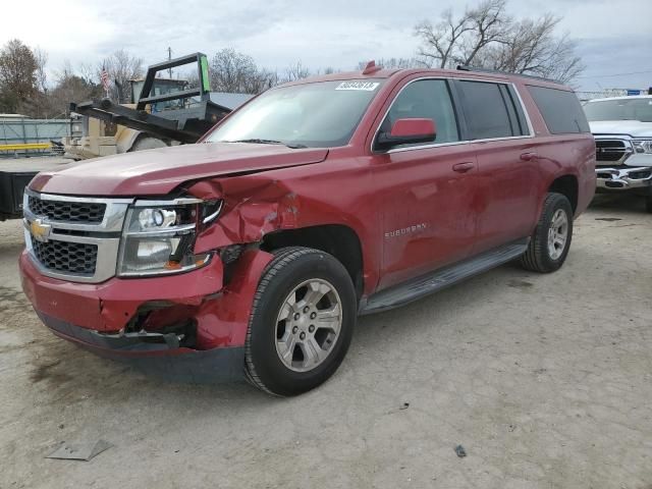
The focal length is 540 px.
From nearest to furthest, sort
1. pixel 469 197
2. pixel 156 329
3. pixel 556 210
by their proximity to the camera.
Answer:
pixel 156 329 → pixel 469 197 → pixel 556 210

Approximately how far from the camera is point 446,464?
2518 millimetres

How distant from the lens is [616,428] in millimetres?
2766

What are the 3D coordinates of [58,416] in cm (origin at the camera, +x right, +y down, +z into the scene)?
(-148, 95, 300)

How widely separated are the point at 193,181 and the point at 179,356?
88cm

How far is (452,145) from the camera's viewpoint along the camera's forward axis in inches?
161

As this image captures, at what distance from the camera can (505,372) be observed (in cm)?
340

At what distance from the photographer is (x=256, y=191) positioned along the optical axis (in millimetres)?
2816

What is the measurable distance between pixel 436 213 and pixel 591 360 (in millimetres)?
1404

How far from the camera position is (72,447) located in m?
2.71

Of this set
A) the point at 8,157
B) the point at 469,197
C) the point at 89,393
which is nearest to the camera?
the point at 89,393

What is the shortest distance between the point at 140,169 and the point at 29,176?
14.4ft

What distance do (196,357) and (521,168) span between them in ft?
11.0

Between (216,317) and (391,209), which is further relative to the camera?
(391,209)

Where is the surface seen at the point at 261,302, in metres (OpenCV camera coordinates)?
(-0.33, 0.30, 2.80)

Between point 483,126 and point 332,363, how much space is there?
243 cm

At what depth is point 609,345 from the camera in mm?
3793

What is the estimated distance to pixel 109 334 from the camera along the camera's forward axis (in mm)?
2635

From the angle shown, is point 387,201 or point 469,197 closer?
point 387,201

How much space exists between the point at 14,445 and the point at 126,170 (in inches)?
59.0

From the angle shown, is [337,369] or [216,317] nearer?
[216,317]

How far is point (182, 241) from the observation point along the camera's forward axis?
2.61m

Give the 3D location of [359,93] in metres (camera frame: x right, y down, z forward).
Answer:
(0.23, -1.06, 3.80)
